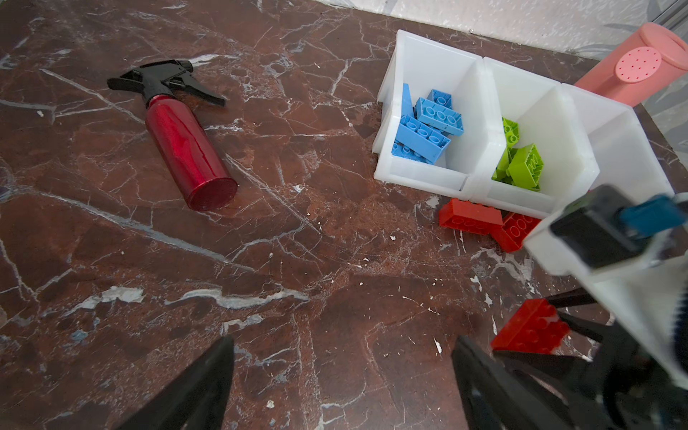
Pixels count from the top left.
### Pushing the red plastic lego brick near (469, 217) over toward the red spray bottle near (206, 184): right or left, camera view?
left

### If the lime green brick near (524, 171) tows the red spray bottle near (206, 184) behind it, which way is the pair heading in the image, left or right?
right

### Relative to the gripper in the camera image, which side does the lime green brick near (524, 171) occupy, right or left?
right

